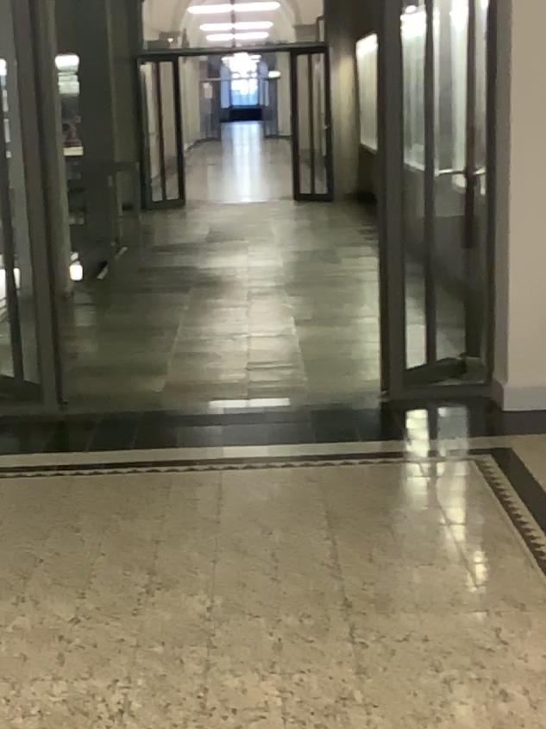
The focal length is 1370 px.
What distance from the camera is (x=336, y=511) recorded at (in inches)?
193

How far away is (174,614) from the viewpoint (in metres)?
3.98

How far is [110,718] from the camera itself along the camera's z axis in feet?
10.9

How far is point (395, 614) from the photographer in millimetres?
3929
